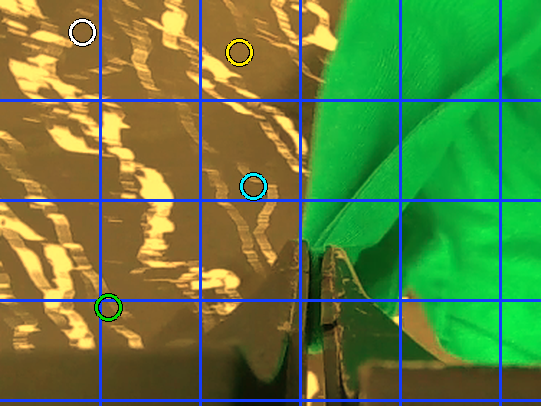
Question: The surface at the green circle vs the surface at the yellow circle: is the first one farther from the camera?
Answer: Yes

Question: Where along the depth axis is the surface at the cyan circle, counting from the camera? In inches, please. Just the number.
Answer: 13.4

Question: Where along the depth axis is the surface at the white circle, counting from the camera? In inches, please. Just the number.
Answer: 14.7

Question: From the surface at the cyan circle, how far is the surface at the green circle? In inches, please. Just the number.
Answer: 6.1

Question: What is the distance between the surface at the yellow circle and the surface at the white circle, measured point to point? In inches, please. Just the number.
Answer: 4.6

